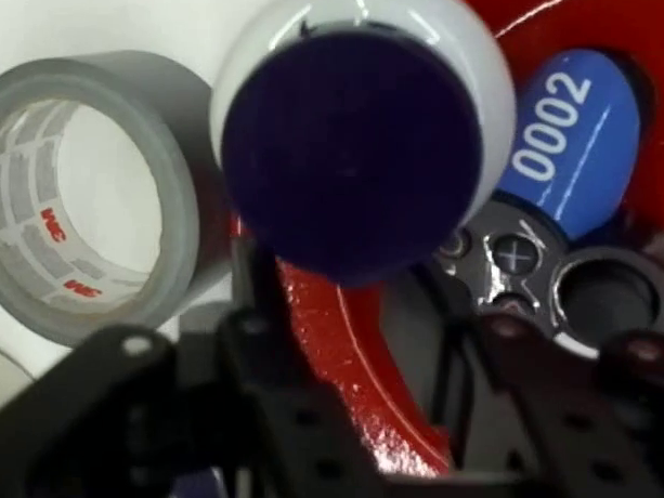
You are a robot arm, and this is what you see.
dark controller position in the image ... column 513, row 257
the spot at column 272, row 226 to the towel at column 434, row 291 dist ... No towel in view.
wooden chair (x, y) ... No wooden chair visible.
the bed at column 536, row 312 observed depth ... Not in this picture.
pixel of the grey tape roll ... column 79, row 192
